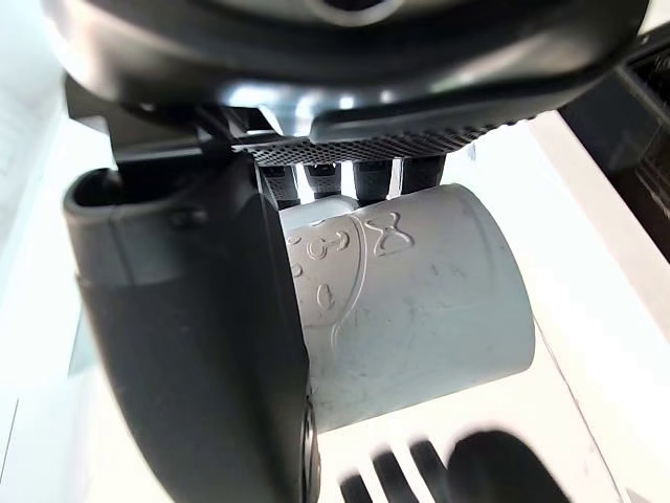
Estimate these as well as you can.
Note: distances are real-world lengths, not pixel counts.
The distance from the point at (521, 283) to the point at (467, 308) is 0.7 inches.
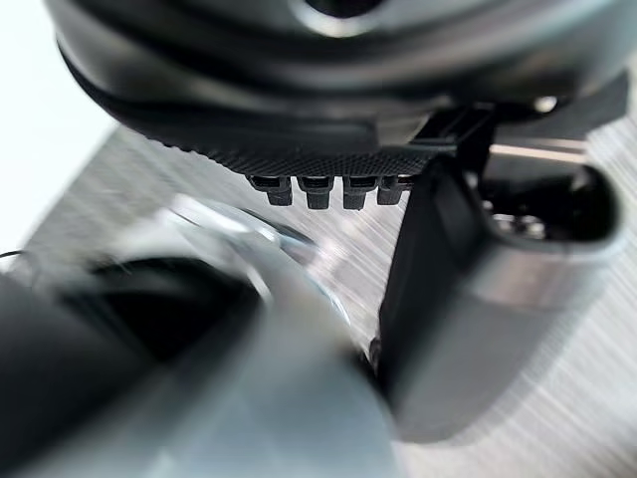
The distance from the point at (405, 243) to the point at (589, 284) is 1.3 inches.
